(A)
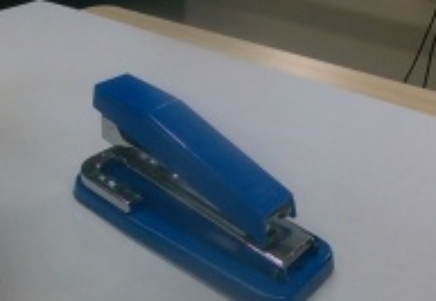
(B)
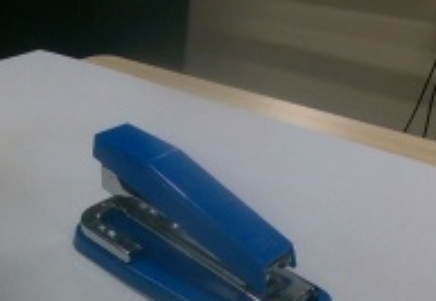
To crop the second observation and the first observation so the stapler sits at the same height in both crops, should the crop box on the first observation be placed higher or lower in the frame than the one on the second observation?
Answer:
higher
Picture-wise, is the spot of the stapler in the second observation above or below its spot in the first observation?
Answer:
below
